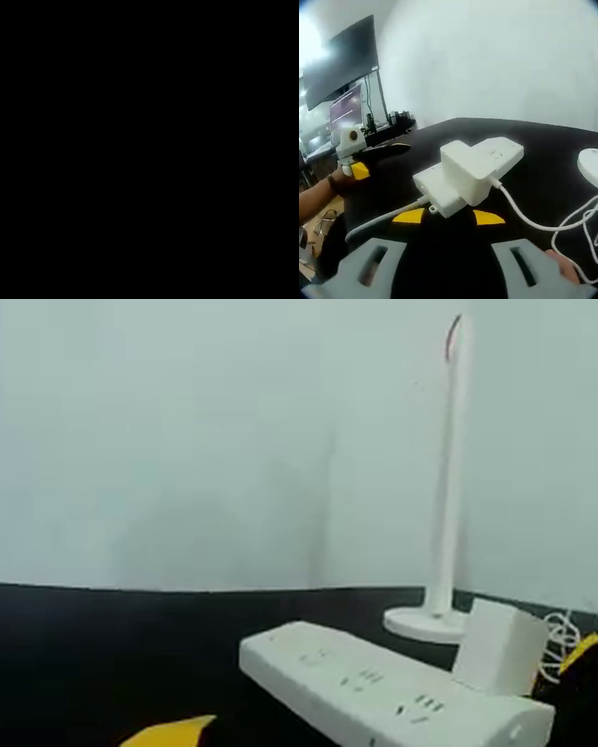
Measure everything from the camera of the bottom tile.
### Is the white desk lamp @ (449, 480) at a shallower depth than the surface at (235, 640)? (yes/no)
No.

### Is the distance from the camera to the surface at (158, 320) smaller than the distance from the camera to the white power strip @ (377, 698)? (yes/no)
No.

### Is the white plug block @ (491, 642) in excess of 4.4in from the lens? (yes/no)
Yes.

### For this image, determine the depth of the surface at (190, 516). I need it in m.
About 0.618m.

